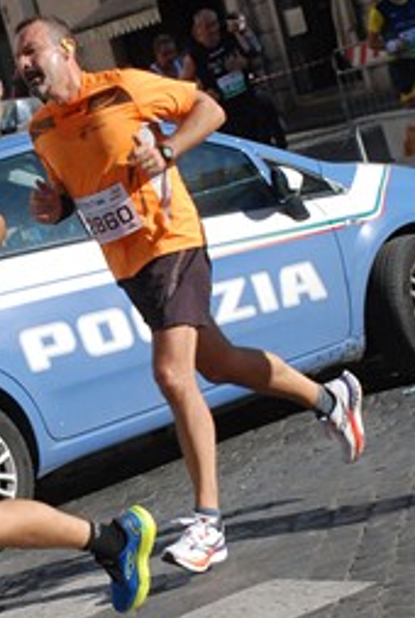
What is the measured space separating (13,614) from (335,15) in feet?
90.5

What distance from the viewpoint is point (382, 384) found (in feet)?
35.9

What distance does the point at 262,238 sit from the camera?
10106mm

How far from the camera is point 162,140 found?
26.2ft

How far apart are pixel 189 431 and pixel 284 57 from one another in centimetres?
2879

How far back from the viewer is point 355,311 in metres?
10.5

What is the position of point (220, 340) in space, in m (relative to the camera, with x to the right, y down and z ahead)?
(0.05, 0.12, 8.36)

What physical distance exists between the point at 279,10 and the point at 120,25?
3856 millimetres

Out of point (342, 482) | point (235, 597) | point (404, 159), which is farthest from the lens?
point (404, 159)

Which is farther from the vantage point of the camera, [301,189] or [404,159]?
[404,159]

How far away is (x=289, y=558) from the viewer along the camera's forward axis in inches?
305

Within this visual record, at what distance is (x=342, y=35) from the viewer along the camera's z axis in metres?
34.7

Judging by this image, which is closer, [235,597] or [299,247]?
[235,597]

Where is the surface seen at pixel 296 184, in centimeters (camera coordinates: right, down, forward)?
(39, -55, 1017)

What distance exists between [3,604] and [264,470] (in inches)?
70.9

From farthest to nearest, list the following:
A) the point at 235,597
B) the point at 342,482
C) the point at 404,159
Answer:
the point at 404,159
the point at 342,482
the point at 235,597

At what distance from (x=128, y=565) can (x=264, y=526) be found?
1409 mm

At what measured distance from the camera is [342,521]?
8129 mm

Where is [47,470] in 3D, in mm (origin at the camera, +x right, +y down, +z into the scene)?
(-650, 655, 9319)

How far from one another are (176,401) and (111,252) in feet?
1.92

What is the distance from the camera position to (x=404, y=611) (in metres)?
6.61

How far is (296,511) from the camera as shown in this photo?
8.52 metres
